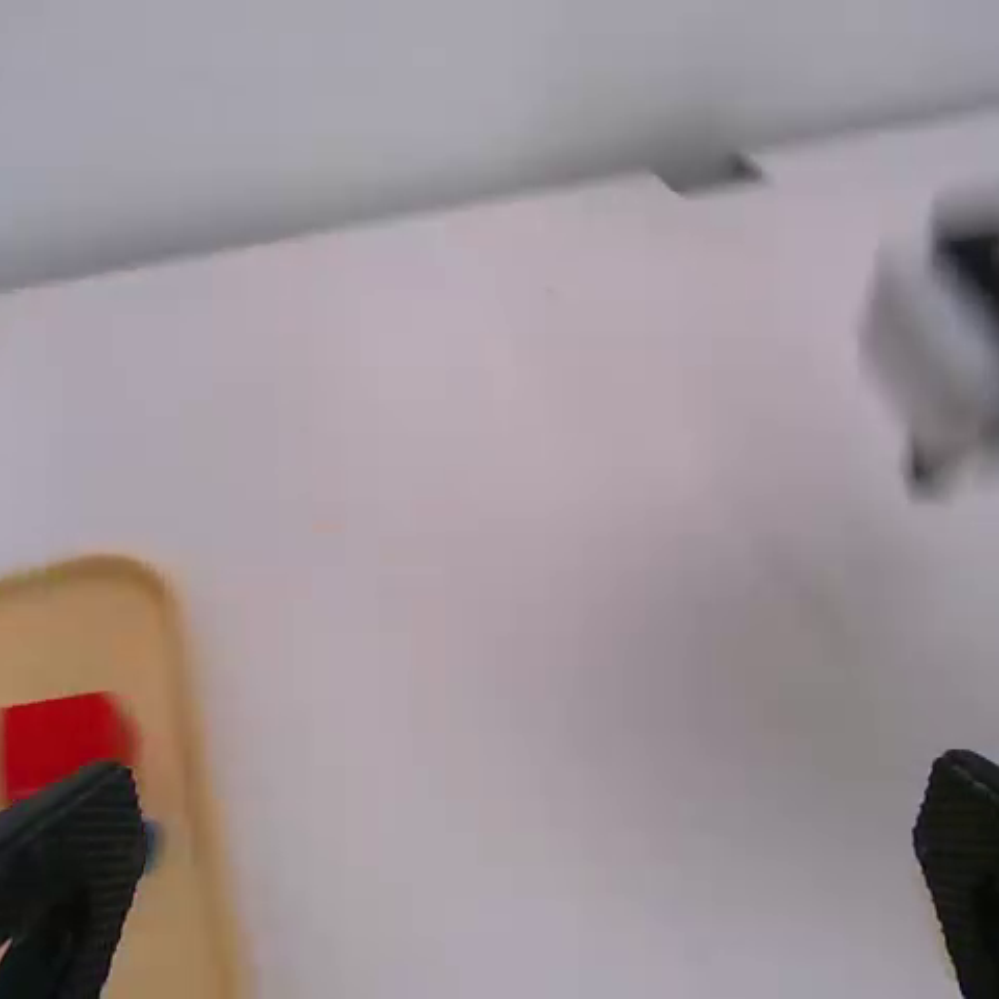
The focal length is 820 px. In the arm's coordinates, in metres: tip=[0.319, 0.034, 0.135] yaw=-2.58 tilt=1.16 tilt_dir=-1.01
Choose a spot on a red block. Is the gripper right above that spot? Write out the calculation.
Red block: at (61, 737)
Going straight down, the gripper lands: below the picture
Error right in the picture ≈ -0.140 m
Error up in the picture ≈ 0.068 m
Picture right, in the arm's axes = (cos(yaw), sin(yaw)) = (cos(-2.58), sin(-2.58)) = (-0.846, -0.533)
Picture up, in the arm's axes = (-sin(yaw), cos(yaw)) = (0.533, -0.846)
Move = error right × picture right + error up × picture up = -0.140 × (-0.846, -0.533) + 0.068 × (0.533, -0.846) = (0.155, 0.017) m
Goal = tip + move = (0.319, 0.034) + (0.155, 0.017) = (0.474, 0.051) m
Length of the move = √(0.155² + 0.017²) = 0.156 m
Lined up (within 0.02 m)? 0.156 ≥ 0.02, so no
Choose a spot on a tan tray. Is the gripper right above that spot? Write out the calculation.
Tan tray: at (190, 729)
Going straight down, the gripper lands: below the picture
Error right in the picture ≈ -0.114 m
Error up in the picture ≈ 0.085 m
Picture right, in the arm's axes = (cos(yaw), sin(yaw)) = (cos(-2.58), sin(-2.58)) = (-0.846, -0.533)
Picture up, in the arm's axes = (-sin(yaw), cos(yaw)) = (0.533, -0.846)
Move = error right × picture right + error up × picture up = -0.114 × (-0.846, -0.533) + 0.085 × (0.533, -0.846) = (0.142, -0.011) m
Goal = tip + move = (0.319, 0.034) + (0.142, -0.011) = (0.461, 0.023) m
Length of the move = √(0.142² + (-0.011)²) = 0.142 m
Lined up (within 0.02 m)? 0.142 ≥ 0.02, so no
